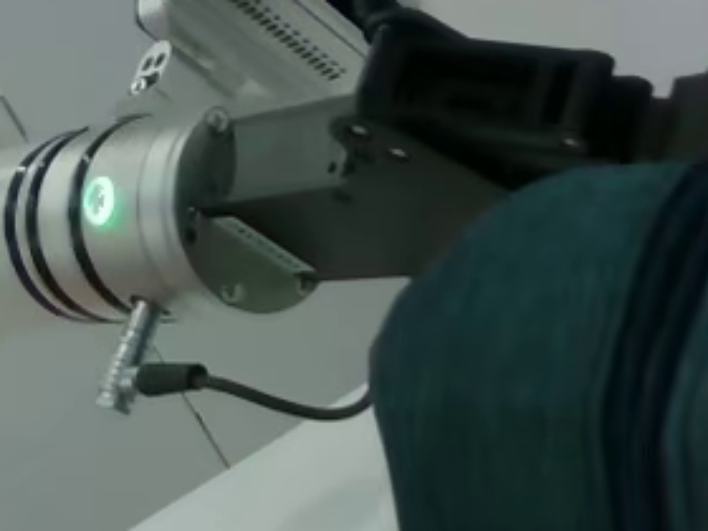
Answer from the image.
Depth reading at point <183, 132>?
~39.9 cm
Compute the depth of point <286, 279> in camera coordinates.
~41.2 cm
20 cm: is point <74, 228> farther than that from the camera? Answer yes or no.
yes
Camera-wise, point <117, 59> or point <438, 150>, which is closer?
point <438, 150>
So is point <309, 31> further from the camera than 90 cm, would you say? Answer yes or no.
no
Determine the distance from point <74, 228> to point <286, 279>.
~6.2 cm
